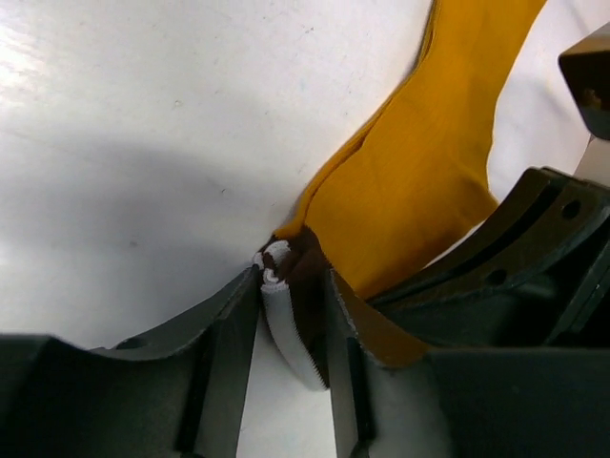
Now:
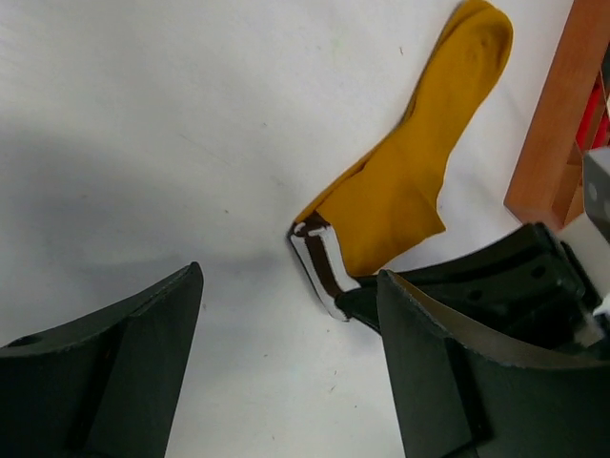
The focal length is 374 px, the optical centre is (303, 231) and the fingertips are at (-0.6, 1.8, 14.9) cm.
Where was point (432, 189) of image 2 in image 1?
[474, 156]
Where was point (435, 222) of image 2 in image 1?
[484, 202]
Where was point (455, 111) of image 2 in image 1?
[497, 33]
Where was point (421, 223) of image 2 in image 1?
[463, 207]
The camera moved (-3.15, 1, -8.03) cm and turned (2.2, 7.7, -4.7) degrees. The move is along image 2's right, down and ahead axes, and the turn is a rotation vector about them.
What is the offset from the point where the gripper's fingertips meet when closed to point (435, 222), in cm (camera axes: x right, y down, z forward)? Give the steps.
Match in image 1: (484, 202)
Lens distortion: small
Corrected for the turn = (484, 202) rotated by (-2.2, -7.7, 4.7) degrees = (426, 230)
Disparity in x = 426 − 435 = -9 px, too small to triangulate
Depth by eye ≈ 29.0 cm
Right of the camera = (x − centre x) × depth ÷ focal length = (435 − 303) × 29.0 ÷ 374 = 10.2 cm
Down from the camera = (y − centre y) × depth ÷ focal length = (222 − 231) × 29.0 ÷ 374 = -0.7 cm
From the fingertips = (right, down, depth) − fingertips = (10.2, -0.7, 29.0) − (-0.6, 1.8, 14.9) = (10.8, -2.5, 14.1) cm
If I closed now, would that point be between the fingertips? no
